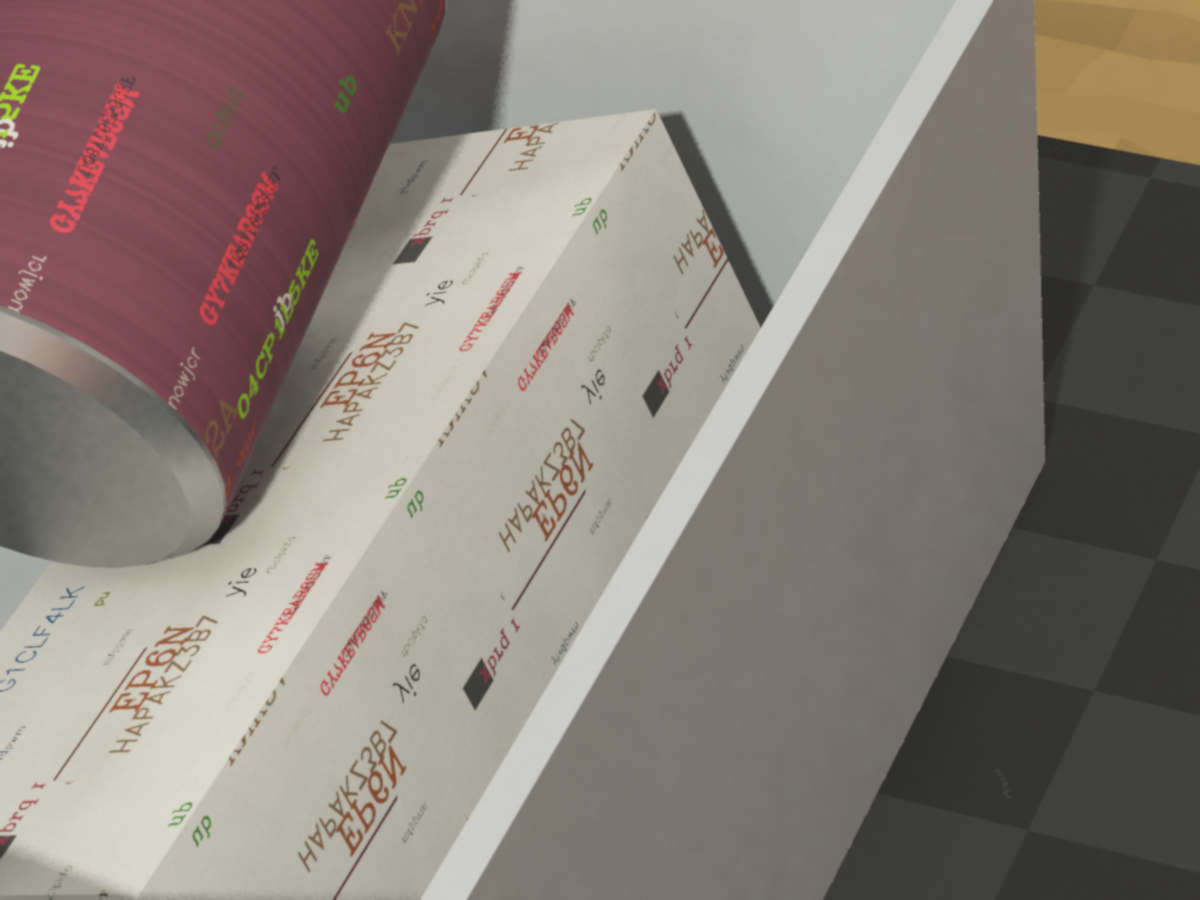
Let me check the distance from the surface at (68, 723) to the surface at (601, 405).
115 mm
How far is the surface at (388, 418) from where the picture was taken?
703 mm
closest to cam between the surface at (1077, 708) and the surface at (45, 363)?
the surface at (45, 363)
what is distance of the surface at (68, 723) to the camera
667 mm
Tell me the distance between the surface at (388, 418) and the surface at (1077, 708).
141 mm
Please estimate how far the surface at (45, 363) lies from the surface at (561, 506).
109 mm
From the camera, how far is the surface at (561, 506)?
719 mm
